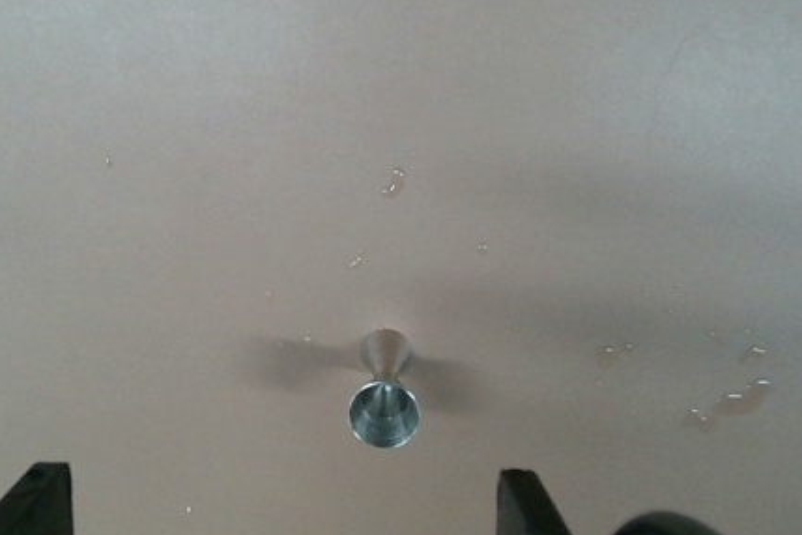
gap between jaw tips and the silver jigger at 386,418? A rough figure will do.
34 centimeters

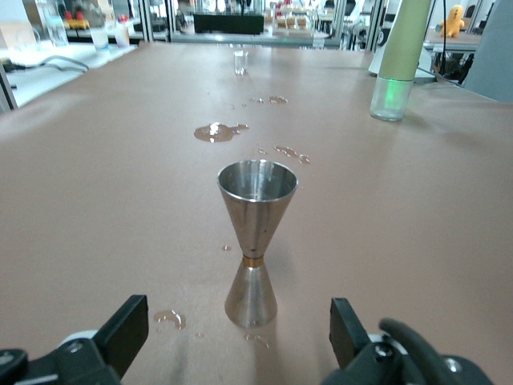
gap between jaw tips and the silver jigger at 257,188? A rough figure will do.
8 centimeters

